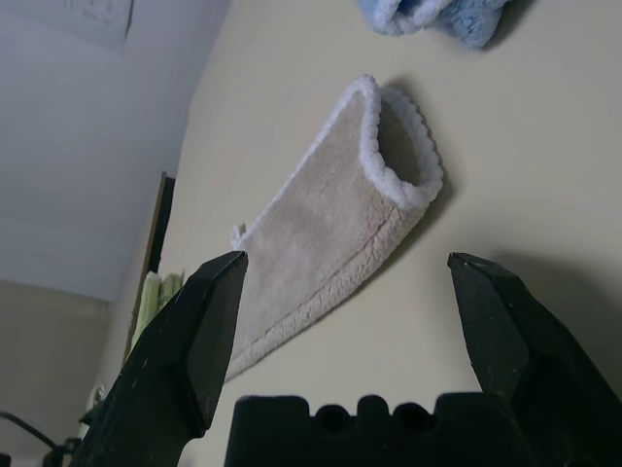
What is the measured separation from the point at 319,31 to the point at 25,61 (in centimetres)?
144.7

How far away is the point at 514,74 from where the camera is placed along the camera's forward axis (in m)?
0.147

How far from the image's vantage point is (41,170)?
1.629m

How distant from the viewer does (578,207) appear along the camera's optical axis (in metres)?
0.114

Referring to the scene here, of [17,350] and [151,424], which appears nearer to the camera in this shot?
[151,424]

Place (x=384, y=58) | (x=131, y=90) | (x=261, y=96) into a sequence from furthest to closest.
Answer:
(x=131, y=90), (x=261, y=96), (x=384, y=58)

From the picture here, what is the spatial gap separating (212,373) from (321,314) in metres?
0.133

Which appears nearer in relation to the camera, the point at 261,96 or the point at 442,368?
the point at 442,368

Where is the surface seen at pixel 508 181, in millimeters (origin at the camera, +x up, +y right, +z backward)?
(20, 74, -138)

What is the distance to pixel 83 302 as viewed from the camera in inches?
86.26

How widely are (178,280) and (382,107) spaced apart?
52.5 centimetres

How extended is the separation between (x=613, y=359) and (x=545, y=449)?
4.0cm

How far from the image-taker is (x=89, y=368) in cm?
202.8

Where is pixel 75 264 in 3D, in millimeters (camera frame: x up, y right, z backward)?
(-159, -1261, -2056)

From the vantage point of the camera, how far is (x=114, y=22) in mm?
1265

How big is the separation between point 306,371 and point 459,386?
11.0cm

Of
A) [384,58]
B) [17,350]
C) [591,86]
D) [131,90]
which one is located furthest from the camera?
[17,350]

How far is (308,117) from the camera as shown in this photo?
1.081 feet

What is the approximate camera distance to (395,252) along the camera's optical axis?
0.183 meters

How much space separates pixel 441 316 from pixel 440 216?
43 mm

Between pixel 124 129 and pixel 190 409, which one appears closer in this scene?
pixel 190 409

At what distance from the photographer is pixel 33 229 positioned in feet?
6.087

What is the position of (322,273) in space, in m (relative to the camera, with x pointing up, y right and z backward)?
(-0.022, 0.009, -0.220)
